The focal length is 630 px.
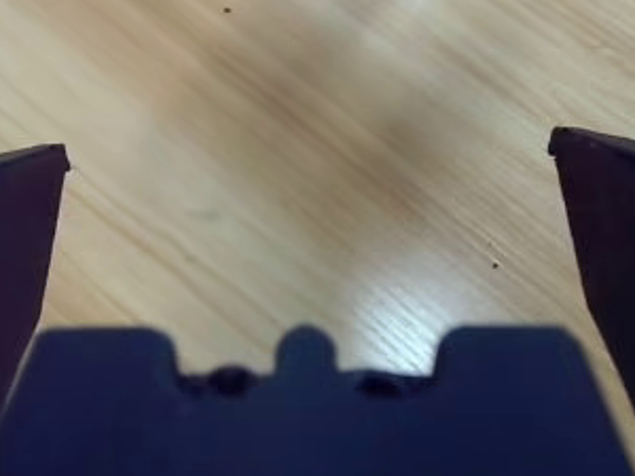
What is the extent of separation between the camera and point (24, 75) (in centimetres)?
27.5

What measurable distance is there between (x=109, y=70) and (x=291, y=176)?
0.10m

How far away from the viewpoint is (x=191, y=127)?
272mm

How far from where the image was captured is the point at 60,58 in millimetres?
274

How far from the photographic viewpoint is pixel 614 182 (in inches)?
3.94

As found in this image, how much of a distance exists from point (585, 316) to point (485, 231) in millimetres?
53

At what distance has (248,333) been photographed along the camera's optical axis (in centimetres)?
27.2

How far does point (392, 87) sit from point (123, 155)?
12.2 centimetres

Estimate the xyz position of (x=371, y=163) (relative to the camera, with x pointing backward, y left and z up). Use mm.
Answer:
(-269, -23, 32)

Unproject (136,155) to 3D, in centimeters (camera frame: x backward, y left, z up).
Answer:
(-27.3, 8.0, 3.6)

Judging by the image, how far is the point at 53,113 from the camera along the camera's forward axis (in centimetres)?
27.4

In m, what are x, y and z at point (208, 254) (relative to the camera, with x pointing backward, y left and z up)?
(-0.272, 0.047, -0.007)

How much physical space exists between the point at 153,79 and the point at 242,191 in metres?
0.06

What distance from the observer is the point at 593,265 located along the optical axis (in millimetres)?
108

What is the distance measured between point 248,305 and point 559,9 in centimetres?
18.5

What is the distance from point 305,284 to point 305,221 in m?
0.03

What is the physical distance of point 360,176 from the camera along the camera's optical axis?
0.884 ft

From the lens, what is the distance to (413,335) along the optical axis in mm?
269
